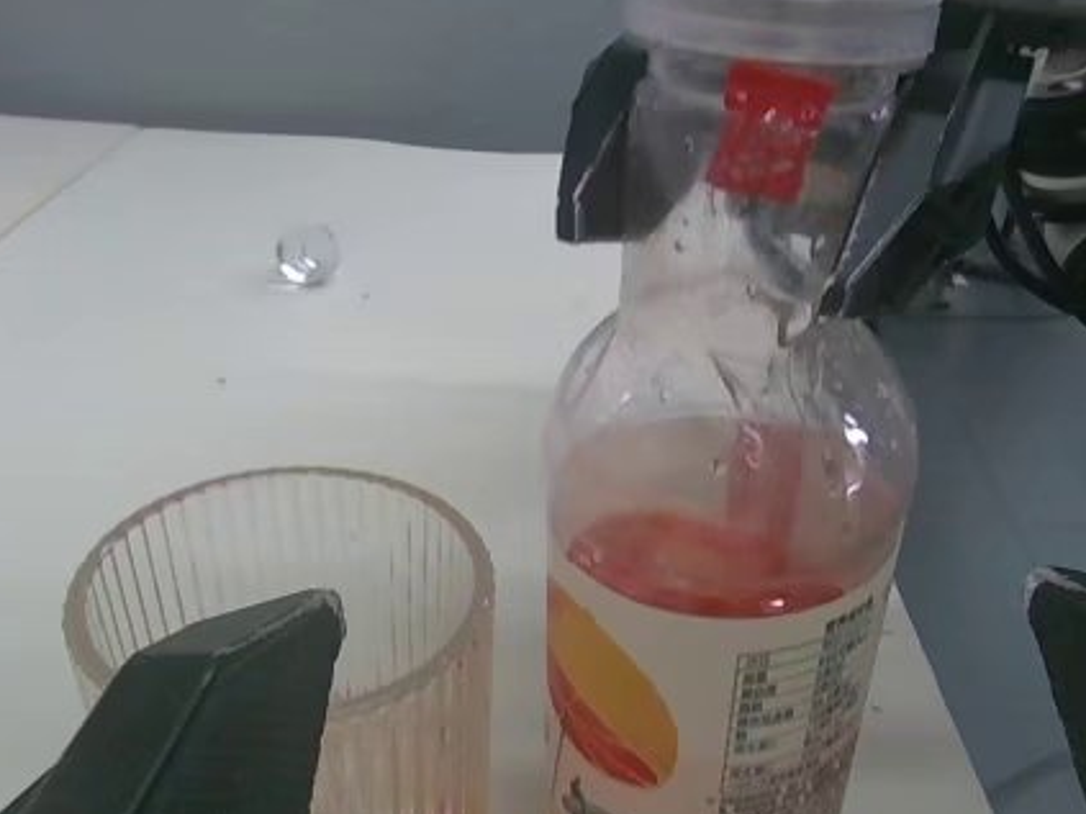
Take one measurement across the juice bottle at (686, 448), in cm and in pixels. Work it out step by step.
Actual size ≈ 5.9 cm
Endpoints: (547, 440), (914, 462)
Size in the image = √((914 − 547)² + (462 − 440)²) = 368 px
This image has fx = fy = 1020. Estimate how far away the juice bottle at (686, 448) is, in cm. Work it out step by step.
Distance from the camera = focal length × actual size / size in the image = 1020 × 5.9 / 368 = 16.4 cm
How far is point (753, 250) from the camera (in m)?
0.143
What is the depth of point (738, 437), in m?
0.152
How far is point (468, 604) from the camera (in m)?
0.173
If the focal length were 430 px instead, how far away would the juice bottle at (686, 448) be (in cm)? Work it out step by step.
Distance from the camera = focal length × actual size / size in the image = 430 × 5.9 / 368 = 6.9 cm
